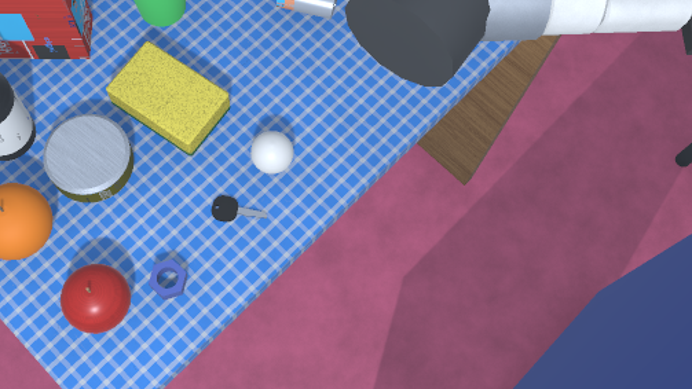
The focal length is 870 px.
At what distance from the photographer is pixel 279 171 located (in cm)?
86.1

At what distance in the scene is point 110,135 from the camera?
33.26 inches

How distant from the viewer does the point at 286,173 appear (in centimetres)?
88.4

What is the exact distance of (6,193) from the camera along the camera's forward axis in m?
0.79

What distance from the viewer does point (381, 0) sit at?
21.99 inches
